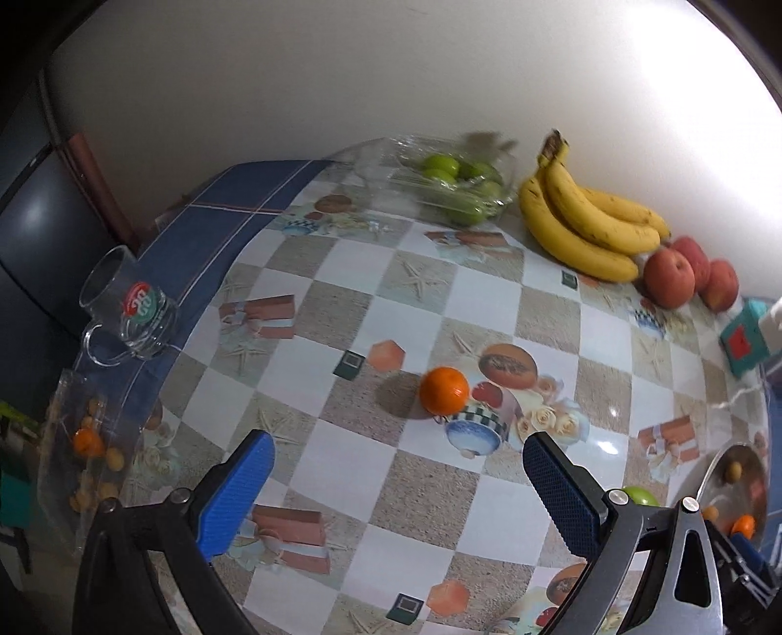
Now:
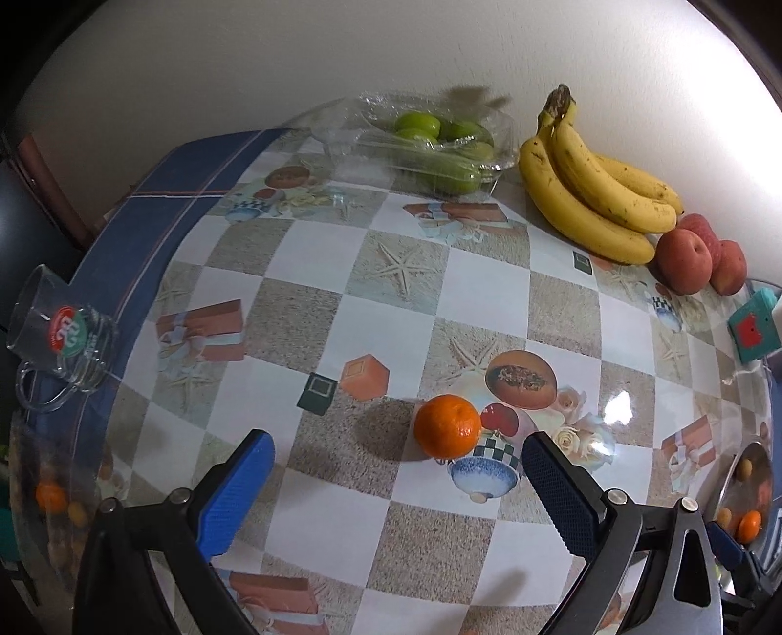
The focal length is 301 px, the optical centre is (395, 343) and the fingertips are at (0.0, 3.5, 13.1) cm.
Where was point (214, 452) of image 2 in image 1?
[260, 406]
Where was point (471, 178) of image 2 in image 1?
[478, 211]
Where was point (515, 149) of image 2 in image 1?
[515, 186]
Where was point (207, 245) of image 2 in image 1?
[266, 252]
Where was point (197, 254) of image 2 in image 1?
[257, 258]
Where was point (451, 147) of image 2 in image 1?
[464, 186]
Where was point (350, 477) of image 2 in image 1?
[367, 428]
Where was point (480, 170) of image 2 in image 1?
[486, 205]
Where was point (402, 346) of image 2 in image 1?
[416, 335]
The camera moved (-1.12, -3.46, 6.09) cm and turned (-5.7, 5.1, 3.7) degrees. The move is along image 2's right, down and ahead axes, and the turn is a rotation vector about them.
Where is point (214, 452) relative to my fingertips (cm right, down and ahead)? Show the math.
Match in image 1: (260, 406)
Lens distortion: too large to triangulate
Depth ≈ 16.4 cm
Right of the camera ≈ -12.0 cm
Down from the camera ≈ 7.2 cm
From the fingertips = (right, down, depth) - fingertips = (-12.0, 7.2, 16.4) - (0.0, 3.5, 13.1) = (-12.0, 3.7, 3.3) cm
Between the fingers? no
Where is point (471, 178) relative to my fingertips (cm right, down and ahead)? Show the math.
Match in image 1: (478, 211)
Lens distortion: large, but it mostly cancels out here
With the camera's turn undone = (478, 211) rotated by (5.7, -5.1, -3.7) degrees = (443, 172)
Shift in x = 443 - 471 = -28 px
Pixels from centre = 443 - 395 = 48 px
Depth = (focal length · move right - pixels from centre · move ahead) / shift = (301 · (-1.12) - 48 · 6.09) / (-28) = (-337.12 - 292.32) / (-28) = -629.44 / (-28) = 22.5 cm
Right of the camera ≈ 6.5 cm
Down from the camera ≈ -14.3 cm
From the fingertips = (right, down, depth) - fingertips = (6.5, -14.3, 22.5) - (0.0, 3.5, 13.1) = (6.5, -17.8, 9.4) cm
Between the fingers? no
